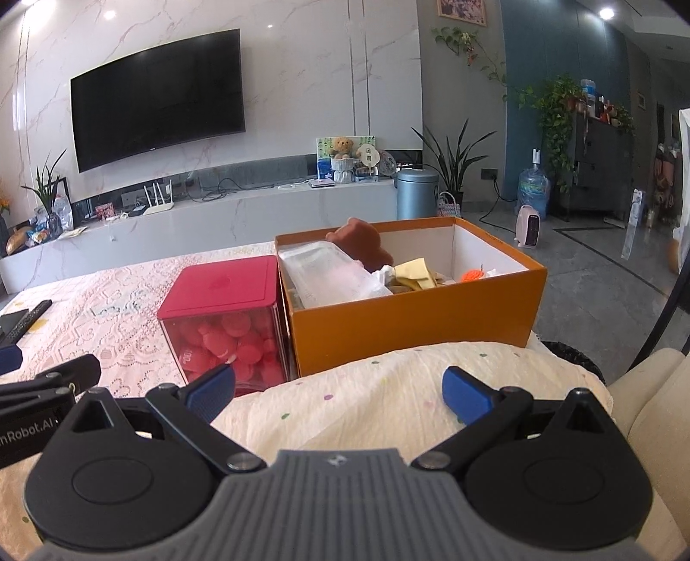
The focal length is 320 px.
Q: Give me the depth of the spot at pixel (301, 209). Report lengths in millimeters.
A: That's 1874mm.
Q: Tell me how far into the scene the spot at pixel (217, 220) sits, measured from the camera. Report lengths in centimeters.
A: Looks like 179.9cm.
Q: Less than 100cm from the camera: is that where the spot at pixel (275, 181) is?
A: no
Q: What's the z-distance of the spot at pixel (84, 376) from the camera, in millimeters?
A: I'd say 266mm.
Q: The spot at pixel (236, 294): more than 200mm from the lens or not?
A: yes
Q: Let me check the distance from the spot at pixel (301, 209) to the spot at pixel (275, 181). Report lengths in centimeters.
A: Looks like 33.8cm.
